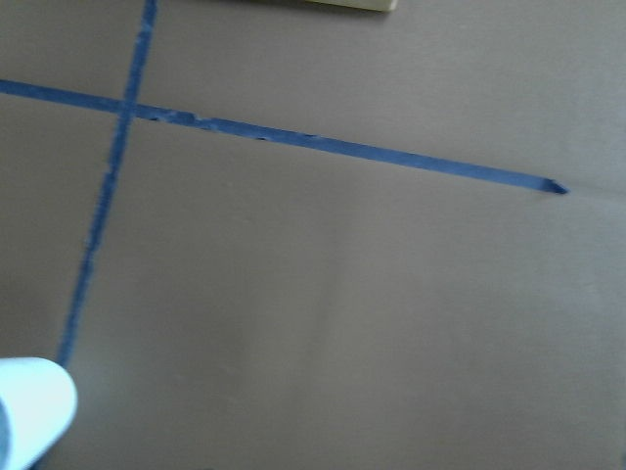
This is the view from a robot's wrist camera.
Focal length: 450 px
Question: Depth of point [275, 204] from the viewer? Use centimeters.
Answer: About 31.9 cm from the camera.

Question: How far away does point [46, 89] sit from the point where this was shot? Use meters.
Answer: It's 0.320 m away.

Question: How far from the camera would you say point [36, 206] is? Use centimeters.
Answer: The depth is 31.1 cm.

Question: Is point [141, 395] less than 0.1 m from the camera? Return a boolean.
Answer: false

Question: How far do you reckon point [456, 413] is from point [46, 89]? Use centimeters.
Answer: That's roughly 36.6 cm.

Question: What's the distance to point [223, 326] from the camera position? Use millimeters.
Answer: 310 mm or so.

